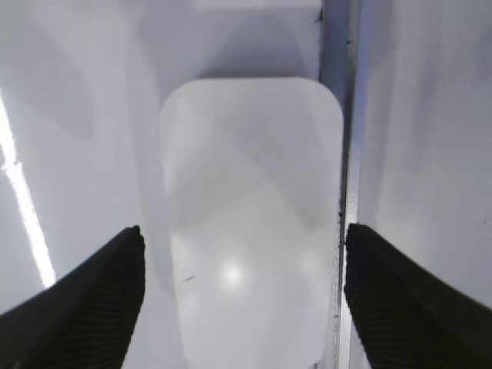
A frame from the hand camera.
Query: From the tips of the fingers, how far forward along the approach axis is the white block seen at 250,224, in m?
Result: 0.011
